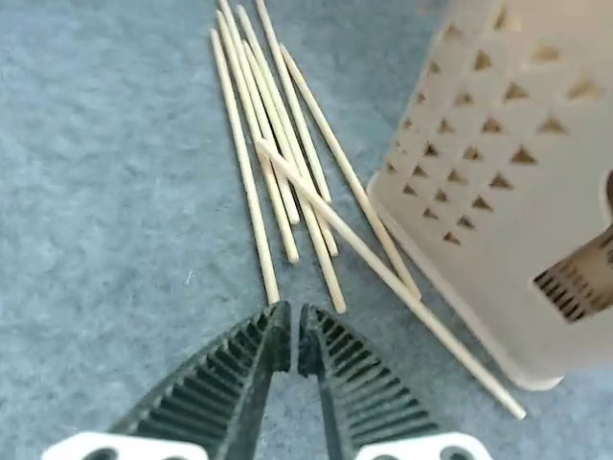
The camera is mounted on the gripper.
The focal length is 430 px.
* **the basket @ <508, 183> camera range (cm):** 16.2
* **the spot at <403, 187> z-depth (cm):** 21.6
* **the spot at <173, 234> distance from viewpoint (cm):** 22.0
